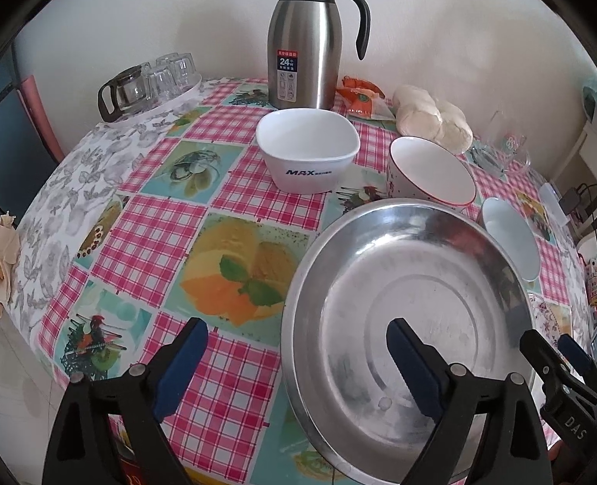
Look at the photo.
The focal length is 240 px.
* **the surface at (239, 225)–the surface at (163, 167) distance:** 16.8 centimeters.
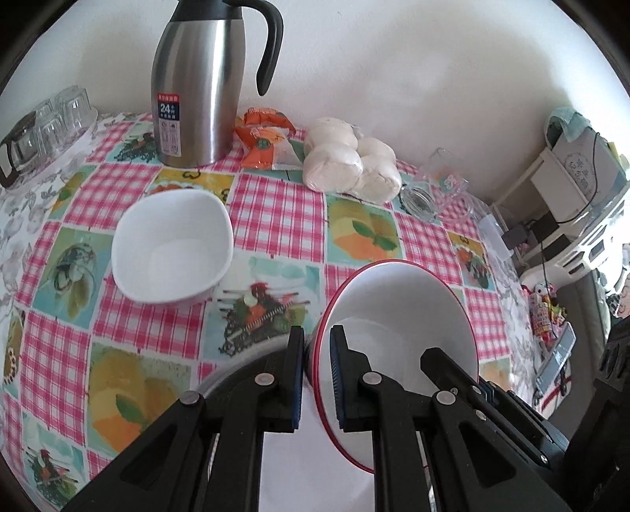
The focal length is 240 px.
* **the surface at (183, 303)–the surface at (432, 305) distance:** 19.5 centimeters.
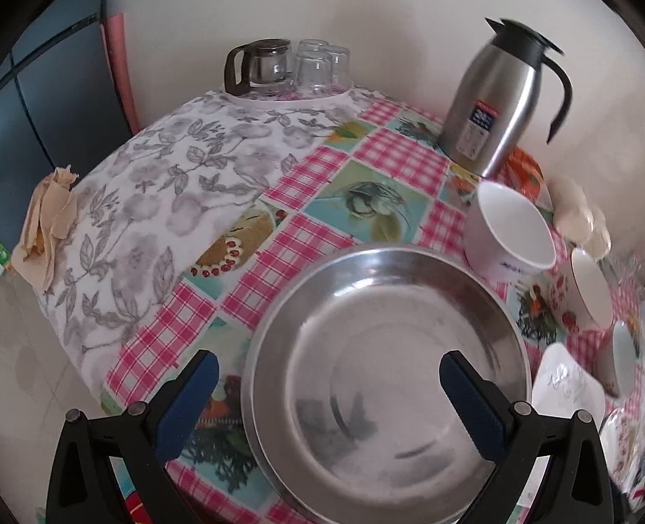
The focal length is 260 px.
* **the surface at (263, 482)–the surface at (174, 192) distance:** 30.8 centimeters.
